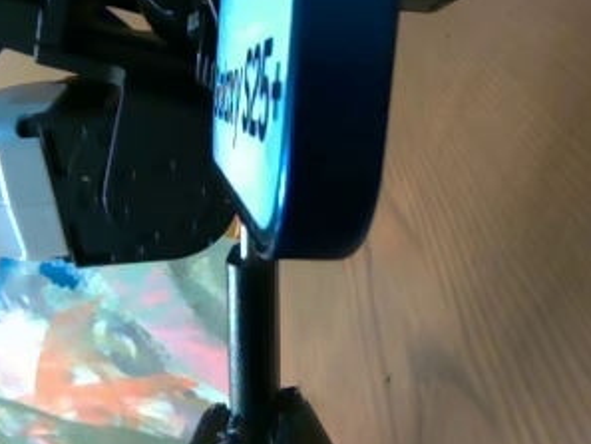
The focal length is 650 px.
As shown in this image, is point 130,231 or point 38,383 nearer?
point 130,231

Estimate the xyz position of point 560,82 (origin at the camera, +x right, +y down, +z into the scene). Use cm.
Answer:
(12.7, -6.8, 32.3)

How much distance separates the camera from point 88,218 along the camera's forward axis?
22.8cm

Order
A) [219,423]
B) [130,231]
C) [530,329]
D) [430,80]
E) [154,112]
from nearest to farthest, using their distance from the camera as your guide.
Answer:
[219,423] < [154,112] < [130,231] < [530,329] < [430,80]

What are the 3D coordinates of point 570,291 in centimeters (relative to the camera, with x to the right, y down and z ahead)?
(11.0, 2.8, 27.0)

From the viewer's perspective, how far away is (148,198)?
0.734 ft

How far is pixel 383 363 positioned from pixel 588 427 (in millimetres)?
188

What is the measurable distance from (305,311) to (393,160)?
178mm

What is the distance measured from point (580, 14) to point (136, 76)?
23.2cm

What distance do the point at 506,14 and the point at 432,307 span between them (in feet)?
0.604

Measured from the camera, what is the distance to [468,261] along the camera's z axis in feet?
1.168

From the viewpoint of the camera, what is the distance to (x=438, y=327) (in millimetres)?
365

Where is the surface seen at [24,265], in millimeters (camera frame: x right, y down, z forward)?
(-404, 65, 931)

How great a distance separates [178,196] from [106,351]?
2.793 ft

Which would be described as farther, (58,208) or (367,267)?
(367,267)

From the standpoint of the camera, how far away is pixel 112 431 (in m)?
1.088

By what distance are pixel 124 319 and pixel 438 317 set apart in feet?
2.325

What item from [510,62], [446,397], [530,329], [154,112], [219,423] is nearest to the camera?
[219,423]

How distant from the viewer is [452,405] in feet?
1.070

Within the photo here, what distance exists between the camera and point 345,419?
449 millimetres

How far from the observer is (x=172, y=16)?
200mm

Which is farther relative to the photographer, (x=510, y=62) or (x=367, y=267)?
(x=367, y=267)

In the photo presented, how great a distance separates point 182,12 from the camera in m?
0.197
